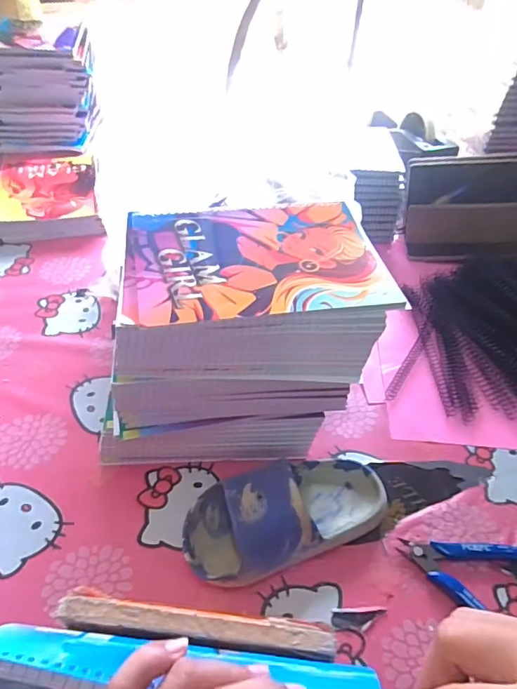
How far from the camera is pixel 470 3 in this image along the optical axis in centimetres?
81.6

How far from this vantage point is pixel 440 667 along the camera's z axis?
8.23 inches

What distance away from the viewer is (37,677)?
21.8 cm

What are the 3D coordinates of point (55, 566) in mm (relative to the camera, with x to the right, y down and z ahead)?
(-163, 179, 393)

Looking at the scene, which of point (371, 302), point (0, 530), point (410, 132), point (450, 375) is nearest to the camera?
point (371, 302)

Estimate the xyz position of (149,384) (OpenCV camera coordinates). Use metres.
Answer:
(-0.087, 0.032, 0.391)

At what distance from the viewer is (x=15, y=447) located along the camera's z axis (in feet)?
1.536

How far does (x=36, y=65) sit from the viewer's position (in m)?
0.846

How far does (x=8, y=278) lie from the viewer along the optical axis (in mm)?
650

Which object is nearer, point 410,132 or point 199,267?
point 199,267

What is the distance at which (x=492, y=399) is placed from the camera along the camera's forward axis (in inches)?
21.34

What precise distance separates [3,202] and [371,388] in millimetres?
590

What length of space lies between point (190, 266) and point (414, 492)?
29.3 cm

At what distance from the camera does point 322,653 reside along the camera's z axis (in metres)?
0.266

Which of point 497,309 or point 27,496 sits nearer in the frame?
point 27,496

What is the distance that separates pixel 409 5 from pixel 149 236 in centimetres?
80.0

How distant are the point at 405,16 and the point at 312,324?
827 mm

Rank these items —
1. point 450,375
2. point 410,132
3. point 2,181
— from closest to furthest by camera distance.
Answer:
point 450,375 < point 2,181 < point 410,132

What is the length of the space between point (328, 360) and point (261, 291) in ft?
0.258

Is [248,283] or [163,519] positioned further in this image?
[163,519]

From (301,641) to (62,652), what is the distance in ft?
0.404

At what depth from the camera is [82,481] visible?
0.444 metres

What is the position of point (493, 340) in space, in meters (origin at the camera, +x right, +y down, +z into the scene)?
(0.281, -0.005, 0.584)
